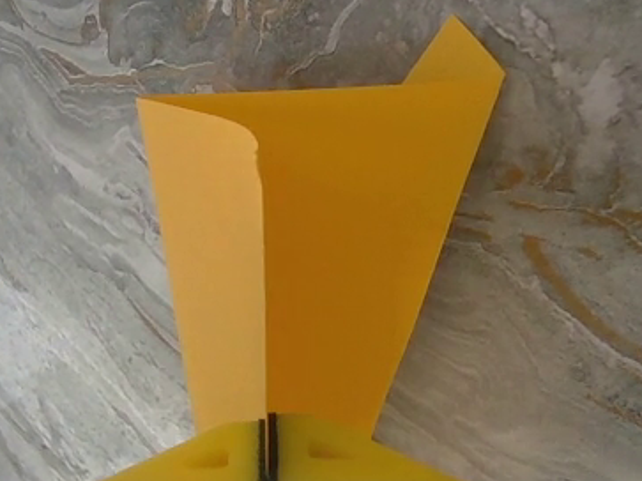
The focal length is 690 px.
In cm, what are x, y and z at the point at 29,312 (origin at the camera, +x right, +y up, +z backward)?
(-11.9, -2.9, -27.4)

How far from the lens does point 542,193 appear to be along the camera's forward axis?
0.12m

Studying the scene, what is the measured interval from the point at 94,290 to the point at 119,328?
16 millimetres

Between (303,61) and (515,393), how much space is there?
7.5 centimetres

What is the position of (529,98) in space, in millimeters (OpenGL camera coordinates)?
(32, 22, -110)

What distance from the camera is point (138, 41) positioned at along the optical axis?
0.16 meters

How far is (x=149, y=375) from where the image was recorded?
22.6 centimetres

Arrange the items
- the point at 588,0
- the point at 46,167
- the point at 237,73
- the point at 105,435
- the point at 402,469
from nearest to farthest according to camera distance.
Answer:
the point at 402,469 → the point at 588,0 → the point at 237,73 → the point at 46,167 → the point at 105,435

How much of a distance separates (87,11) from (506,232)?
0.12 metres

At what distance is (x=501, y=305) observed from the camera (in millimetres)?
128

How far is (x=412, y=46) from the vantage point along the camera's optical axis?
0.12m

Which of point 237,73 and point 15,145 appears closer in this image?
point 237,73

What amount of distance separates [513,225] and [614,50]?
0.03 meters

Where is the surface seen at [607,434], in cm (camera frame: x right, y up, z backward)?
(4.9, -3.3, -12.5)

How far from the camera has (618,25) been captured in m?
0.10

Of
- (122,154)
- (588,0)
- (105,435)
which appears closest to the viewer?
(588,0)

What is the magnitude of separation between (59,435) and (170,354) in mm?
125

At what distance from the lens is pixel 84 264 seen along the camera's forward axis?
0.23 meters

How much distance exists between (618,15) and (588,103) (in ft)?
0.04

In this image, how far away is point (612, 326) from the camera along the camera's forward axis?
0.382 feet

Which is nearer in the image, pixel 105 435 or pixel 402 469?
pixel 402 469

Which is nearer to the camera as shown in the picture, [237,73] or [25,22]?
[237,73]

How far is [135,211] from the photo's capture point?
194 mm
